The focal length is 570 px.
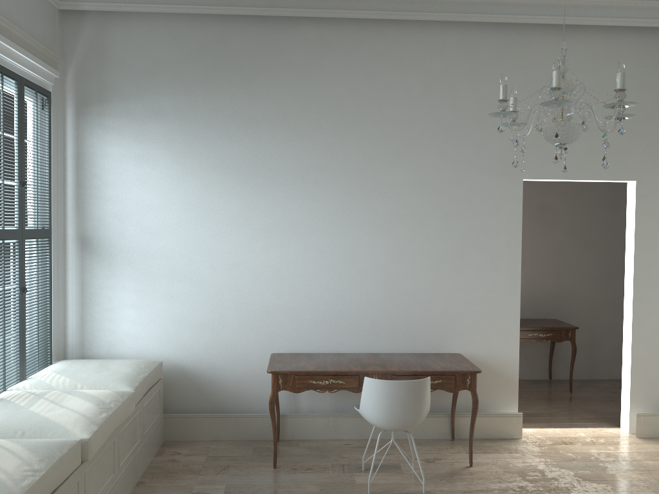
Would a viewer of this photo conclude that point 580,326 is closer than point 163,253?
No

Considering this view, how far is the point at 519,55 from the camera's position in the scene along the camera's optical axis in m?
4.40

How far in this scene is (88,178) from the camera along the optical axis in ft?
14.0

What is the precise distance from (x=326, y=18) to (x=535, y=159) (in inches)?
75.9

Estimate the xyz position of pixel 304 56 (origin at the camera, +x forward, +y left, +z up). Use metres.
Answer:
(4.32, 0.19, 1.44)

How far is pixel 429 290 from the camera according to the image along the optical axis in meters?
4.42

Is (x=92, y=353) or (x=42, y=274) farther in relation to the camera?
(x=92, y=353)

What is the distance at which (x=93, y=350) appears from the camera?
431cm

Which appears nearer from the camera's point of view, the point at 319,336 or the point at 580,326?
the point at 319,336

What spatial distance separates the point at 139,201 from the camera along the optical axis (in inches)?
169

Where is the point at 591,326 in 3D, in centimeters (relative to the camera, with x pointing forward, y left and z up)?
(617, -283, -86)

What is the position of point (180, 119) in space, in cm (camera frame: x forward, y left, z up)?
(429, 112, 96)

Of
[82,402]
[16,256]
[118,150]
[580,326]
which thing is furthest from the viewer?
[580,326]

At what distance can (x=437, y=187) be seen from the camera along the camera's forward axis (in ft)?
14.4

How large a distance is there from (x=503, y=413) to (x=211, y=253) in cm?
255

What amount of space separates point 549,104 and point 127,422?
9.31ft

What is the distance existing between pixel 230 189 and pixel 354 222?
0.98m

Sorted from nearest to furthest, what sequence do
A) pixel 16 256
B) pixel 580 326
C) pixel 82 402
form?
1. pixel 82 402
2. pixel 16 256
3. pixel 580 326

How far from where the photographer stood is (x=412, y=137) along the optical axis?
4.38m

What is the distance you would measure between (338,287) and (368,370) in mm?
800

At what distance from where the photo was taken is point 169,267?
4.32 m

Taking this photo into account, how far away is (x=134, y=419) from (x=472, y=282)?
2609 mm

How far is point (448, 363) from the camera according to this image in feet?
13.2
